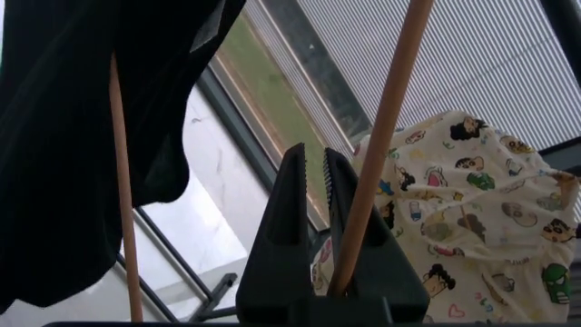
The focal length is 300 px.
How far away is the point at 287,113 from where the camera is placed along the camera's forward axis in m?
1.323

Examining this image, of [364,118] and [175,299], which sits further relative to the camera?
[364,118]

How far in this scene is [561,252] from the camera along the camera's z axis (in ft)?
1.348

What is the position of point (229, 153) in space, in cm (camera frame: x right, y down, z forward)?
(-26.9, -4.5, 134.1)

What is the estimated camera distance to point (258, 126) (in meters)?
1.395

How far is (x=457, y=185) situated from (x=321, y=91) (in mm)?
810

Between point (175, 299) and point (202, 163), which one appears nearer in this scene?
point (175, 299)

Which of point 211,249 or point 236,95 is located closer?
point 211,249

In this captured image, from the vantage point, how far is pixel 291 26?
1.176 meters

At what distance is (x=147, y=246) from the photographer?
918 millimetres

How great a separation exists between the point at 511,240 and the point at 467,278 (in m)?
0.091

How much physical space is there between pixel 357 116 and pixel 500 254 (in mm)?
840

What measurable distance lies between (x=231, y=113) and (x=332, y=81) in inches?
19.14

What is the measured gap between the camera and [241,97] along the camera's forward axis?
1.373 meters

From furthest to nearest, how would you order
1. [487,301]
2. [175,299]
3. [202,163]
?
[202,163], [175,299], [487,301]

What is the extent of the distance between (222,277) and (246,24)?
1017 millimetres

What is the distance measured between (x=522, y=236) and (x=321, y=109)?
910 millimetres

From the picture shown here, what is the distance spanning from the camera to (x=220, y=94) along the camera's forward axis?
1361 mm

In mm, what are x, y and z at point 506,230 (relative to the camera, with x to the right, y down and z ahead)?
(353, 110, 469)

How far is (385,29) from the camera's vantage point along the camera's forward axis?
3.422 ft

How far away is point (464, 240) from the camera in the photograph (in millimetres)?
483

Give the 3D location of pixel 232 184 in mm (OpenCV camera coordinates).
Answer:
(-242, 96, 1283)

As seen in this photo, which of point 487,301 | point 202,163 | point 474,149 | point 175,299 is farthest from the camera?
point 202,163
